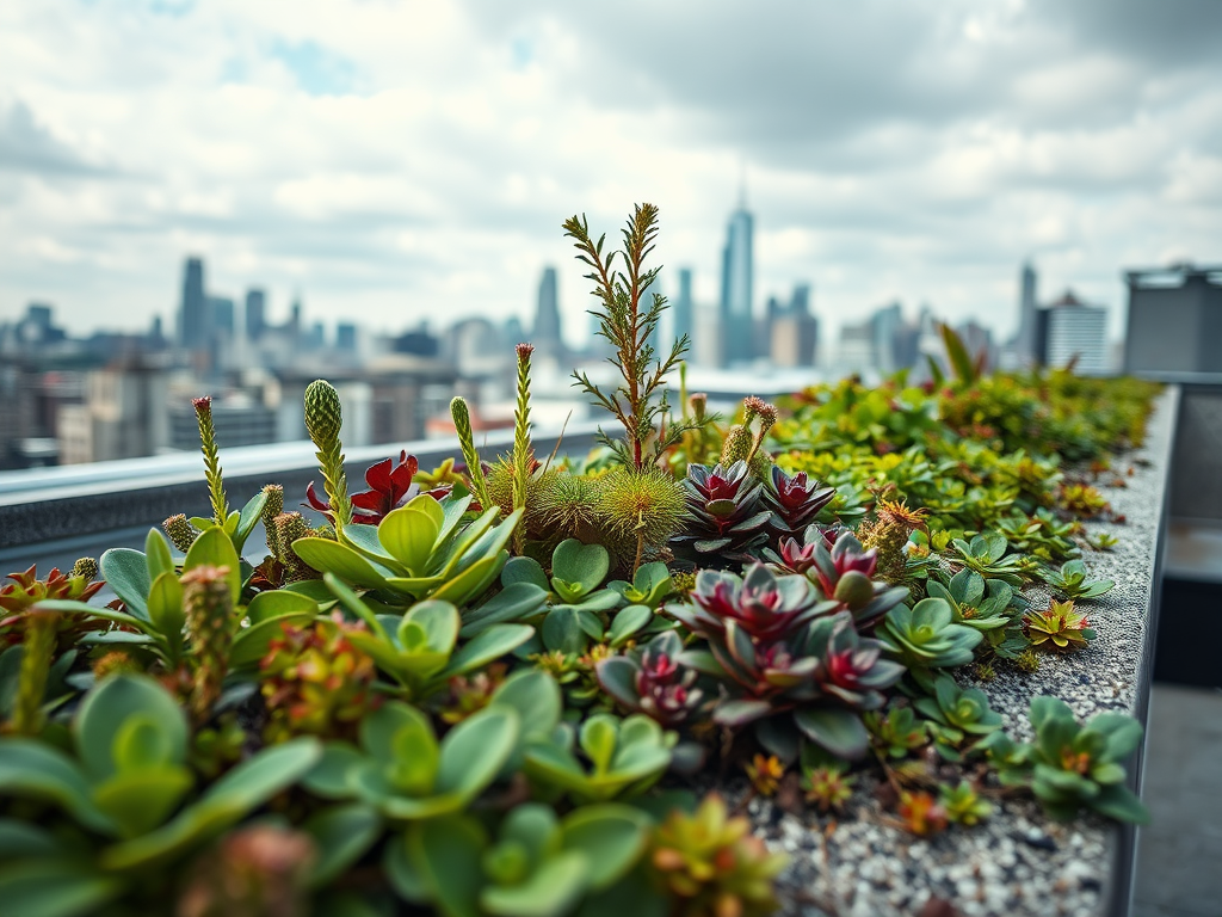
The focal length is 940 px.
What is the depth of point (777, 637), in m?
0.424
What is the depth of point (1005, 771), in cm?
39.8
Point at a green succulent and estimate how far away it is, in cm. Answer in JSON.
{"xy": [419, 551], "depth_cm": 46.8}
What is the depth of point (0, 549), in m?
0.654
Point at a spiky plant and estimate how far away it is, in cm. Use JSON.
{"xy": [630, 339], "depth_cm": 54.3}
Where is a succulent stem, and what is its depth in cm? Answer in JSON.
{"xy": [522, 437], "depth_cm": 49.9}
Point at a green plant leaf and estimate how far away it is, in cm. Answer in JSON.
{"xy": [218, 806], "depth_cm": 28.3}
